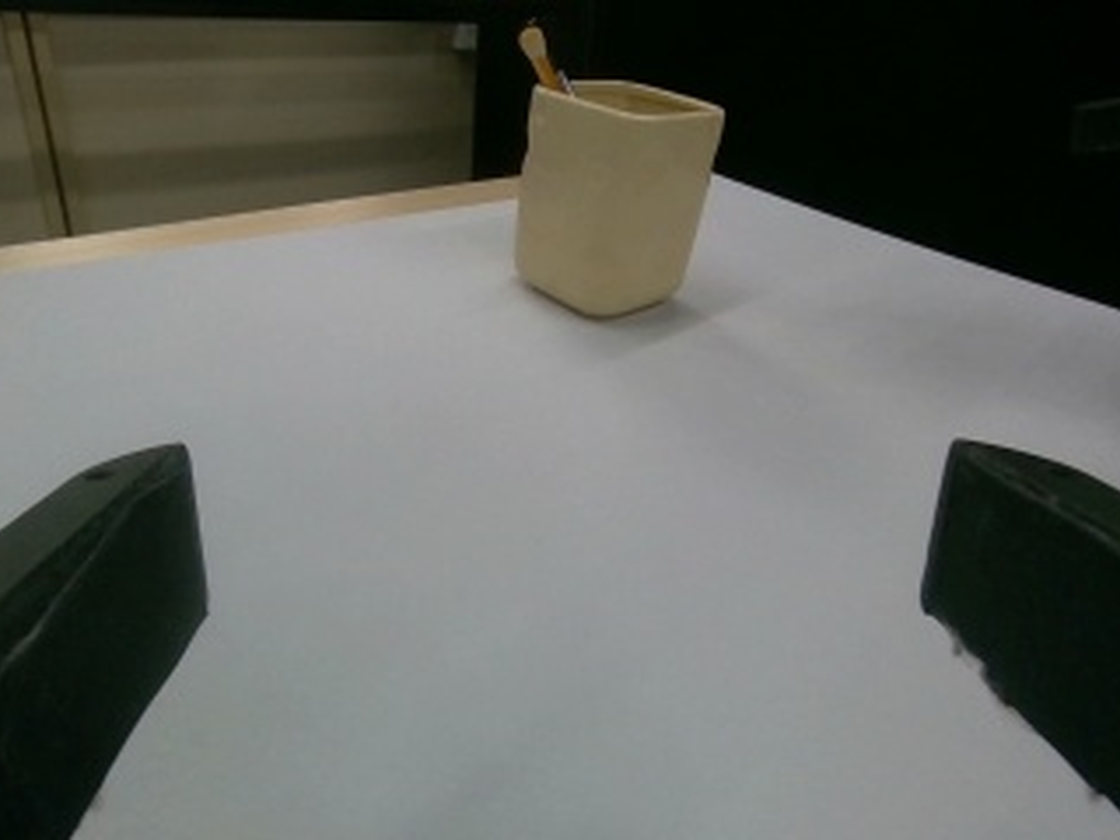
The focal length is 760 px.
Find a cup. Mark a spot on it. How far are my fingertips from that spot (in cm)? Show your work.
Where the fingertips would meet: pixel (552, 470), depth: about 11.4 cm
Cup: pixel (624, 138), depth: about 36.5 cm
Forward = object depth - fingertip depth = 36.5 - 11.4 = 25.1 cm
Right of the fingertips: about 5.6 cm
Down from the fingertips: about -14.3 cm
Distance = sqrt(forward^2 + right^2 + down^2) = sqrt(25.1^2 + 5.6^2 + (-14.3)^2) = 29.4 cm
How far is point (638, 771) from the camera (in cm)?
19.6
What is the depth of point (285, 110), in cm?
159.6
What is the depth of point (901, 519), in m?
0.298
